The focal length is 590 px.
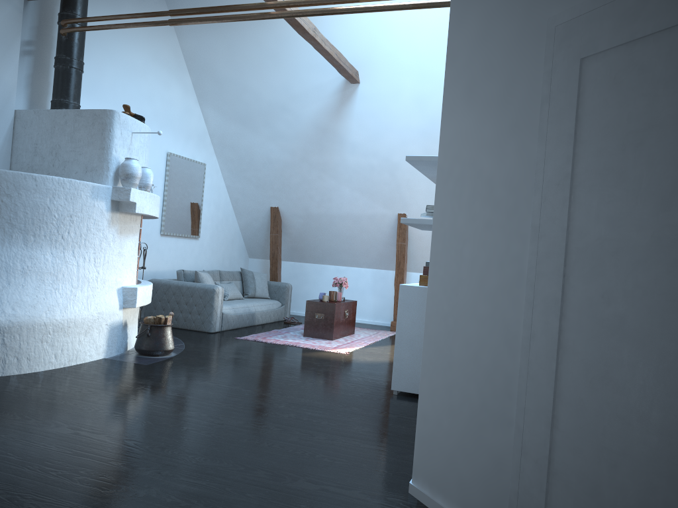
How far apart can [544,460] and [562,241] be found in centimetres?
77

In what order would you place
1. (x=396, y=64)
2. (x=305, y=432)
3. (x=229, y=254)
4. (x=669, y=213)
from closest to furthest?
(x=669, y=213)
(x=305, y=432)
(x=396, y=64)
(x=229, y=254)

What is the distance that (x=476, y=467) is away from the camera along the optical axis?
2.42 m

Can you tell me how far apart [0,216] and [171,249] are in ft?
13.0

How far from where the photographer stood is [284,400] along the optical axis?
441 cm

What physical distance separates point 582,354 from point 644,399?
0.86 feet

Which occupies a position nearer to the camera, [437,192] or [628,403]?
[628,403]

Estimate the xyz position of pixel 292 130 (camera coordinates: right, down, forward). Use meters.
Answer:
(-0.69, -1.86, 8.84)

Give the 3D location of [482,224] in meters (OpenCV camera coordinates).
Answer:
(0.61, -0.13, 2.50)

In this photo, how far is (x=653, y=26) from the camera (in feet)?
5.90

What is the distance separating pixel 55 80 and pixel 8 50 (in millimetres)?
495

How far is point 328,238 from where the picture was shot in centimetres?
1001

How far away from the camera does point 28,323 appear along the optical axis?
15.0ft

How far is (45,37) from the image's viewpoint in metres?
6.32

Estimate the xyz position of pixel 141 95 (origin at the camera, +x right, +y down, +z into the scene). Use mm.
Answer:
(-2634, -2113, 7825)

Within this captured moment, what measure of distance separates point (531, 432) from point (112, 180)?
15.1ft

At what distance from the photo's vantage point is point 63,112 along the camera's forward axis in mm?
5630

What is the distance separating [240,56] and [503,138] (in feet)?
21.9

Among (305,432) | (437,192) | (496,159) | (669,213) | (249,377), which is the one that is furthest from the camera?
(249,377)

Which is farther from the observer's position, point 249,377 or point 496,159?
point 249,377

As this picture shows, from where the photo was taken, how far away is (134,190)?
550 cm

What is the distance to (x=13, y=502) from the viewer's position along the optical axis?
2.40m

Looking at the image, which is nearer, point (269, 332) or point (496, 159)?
point (496, 159)
